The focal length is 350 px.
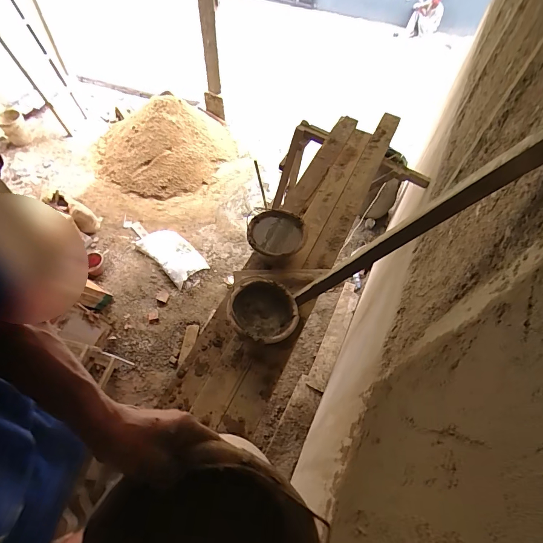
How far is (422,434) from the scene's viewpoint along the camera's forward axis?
0.632 m

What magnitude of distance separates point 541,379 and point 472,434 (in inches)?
5.53

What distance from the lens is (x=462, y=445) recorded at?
491 mm

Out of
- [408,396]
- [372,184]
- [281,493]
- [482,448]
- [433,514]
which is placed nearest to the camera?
[281,493]

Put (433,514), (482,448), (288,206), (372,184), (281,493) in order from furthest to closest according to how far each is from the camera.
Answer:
(372,184), (288,206), (433,514), (482,448), (281,493)

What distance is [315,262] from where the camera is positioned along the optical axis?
1.569 meters

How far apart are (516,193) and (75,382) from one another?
85.1cm

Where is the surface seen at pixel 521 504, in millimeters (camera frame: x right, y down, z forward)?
(241, 224, 337)

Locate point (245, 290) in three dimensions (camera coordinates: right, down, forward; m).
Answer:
(-0.098, 0.072, 1.330)

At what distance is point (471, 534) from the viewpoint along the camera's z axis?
0.392 m

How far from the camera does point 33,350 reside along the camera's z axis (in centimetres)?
33.9

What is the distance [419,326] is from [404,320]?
0.239 metres

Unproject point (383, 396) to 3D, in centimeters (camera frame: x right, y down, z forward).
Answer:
(33.0, 36.7, 102.9)

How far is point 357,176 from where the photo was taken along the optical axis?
77.59 inches

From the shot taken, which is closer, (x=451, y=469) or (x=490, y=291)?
(x=451, y=469)

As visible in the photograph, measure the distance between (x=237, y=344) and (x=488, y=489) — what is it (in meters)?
1.049

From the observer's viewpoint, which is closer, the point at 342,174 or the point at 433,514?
the point at 433,514

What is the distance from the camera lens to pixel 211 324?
1389 millimetres

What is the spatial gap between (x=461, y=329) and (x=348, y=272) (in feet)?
1.444

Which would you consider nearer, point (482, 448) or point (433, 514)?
point (482, 448)

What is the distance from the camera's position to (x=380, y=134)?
2.116 m

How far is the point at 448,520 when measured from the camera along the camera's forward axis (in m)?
0.444

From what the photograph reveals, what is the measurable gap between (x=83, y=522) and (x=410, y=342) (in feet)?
2.937
